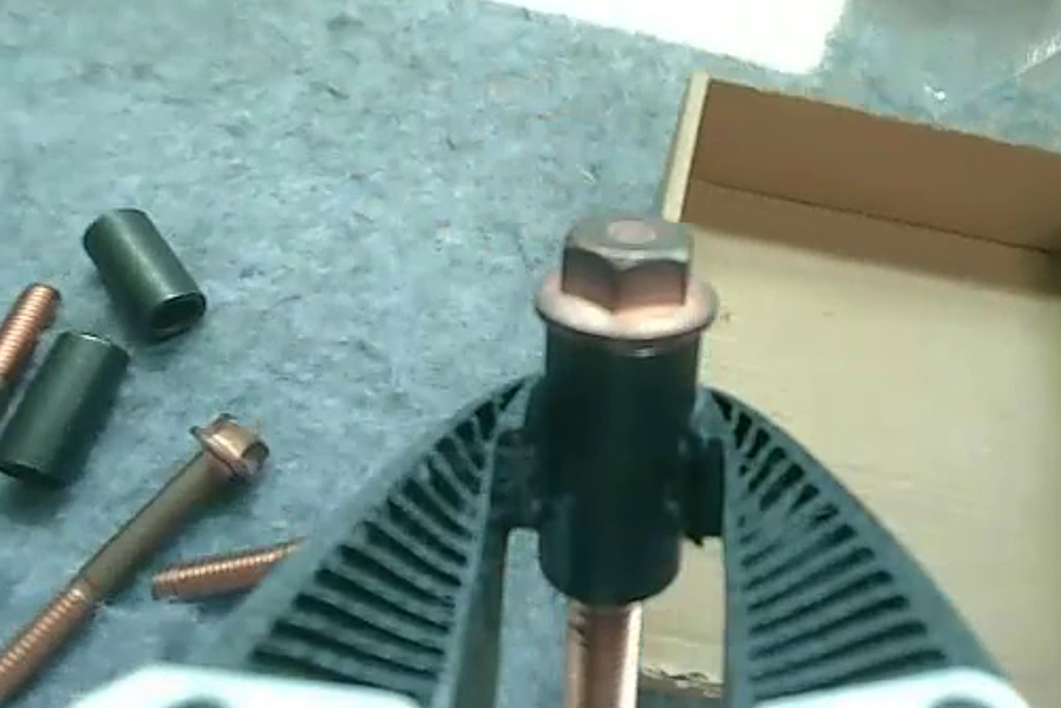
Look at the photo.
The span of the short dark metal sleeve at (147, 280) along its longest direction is 1.5 in.
